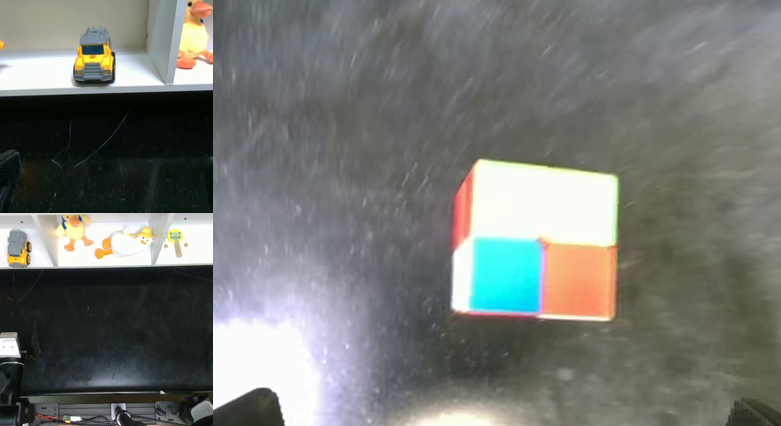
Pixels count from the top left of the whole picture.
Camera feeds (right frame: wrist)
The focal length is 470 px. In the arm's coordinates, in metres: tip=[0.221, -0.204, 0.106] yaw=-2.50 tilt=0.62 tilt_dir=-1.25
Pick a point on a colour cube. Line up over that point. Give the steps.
Colour cube: at (536, 243)
Spot straight below the gripper: (454, 352)
Gap right in the picture: about 0.020 m
Gap up in the picture: about 0.041 m
Picture right, in the arm's axes = (cos(yaw), sin(yaw)) = (cos(-2.50), sin(-2.50)) = (-0.801, -0.598)
Picture up, in the arm's axes = (-sin(yaw), cos(yaw)) = (0.598, -0.801)
Move = gap right * picture right + gap up * picture up = 0.020 * (-0.801, -0.598) + 0.041 * (0.598, -0.801) = (0.008, -0.045) m
Goal = tip + move = (0.221, -0.204) + (0.008, -0.045) = (0.229, -0.249) m
Distance to move = sqrt(0.008^2 + (-0.045)^2) = 0.046 m
Lined up before the move (within 0.02 m)? 0.046 >= 0.02, so no
